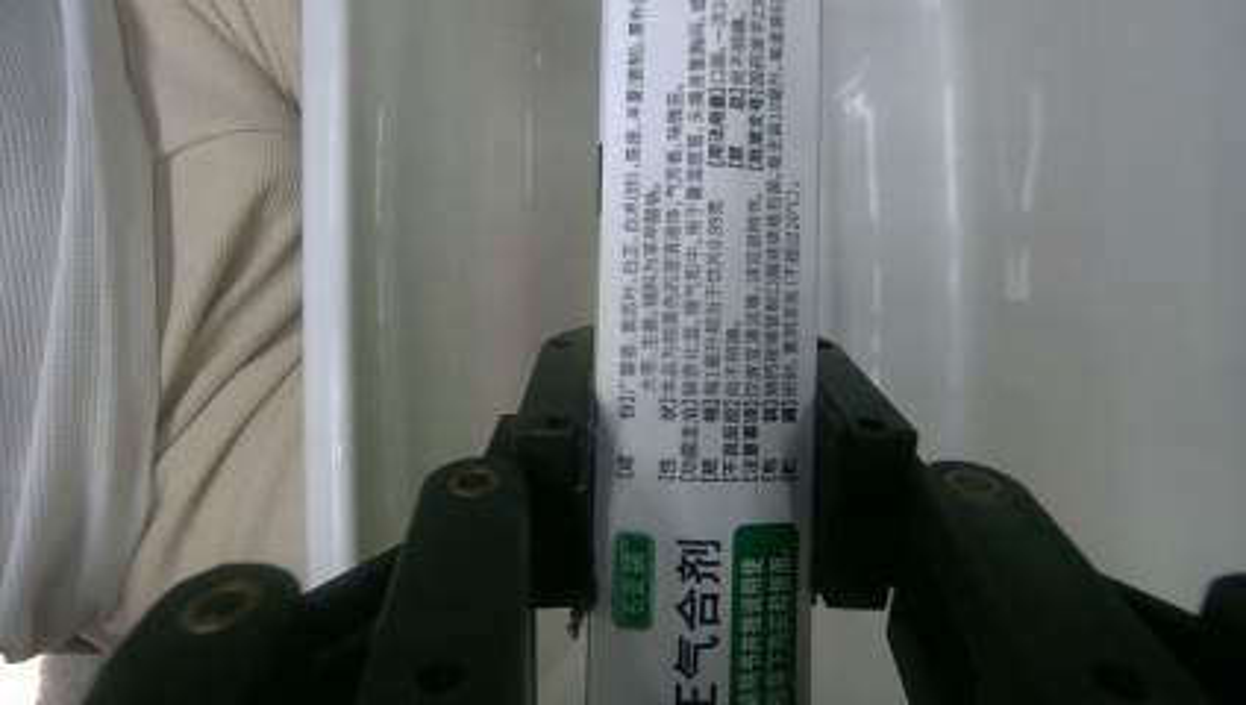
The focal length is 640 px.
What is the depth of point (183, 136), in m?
0.262
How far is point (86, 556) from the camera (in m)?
0.255
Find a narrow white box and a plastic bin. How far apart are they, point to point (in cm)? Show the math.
Narrow white box: pixel (709, 265), depth ≈ 8.5 cm
Plastic bin: pixel (1027, 221), depth ≈ 22.6 cm
Offset in the image plane ≈ 13.7 cm
Depth offset = 22.6 - 8.5 = 14.1 cm
Straight-line distance = √(offset in the image plane² + depth offset²) = √(13.7² + 14.1²) = 19.7 cm
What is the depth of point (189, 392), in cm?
26.4
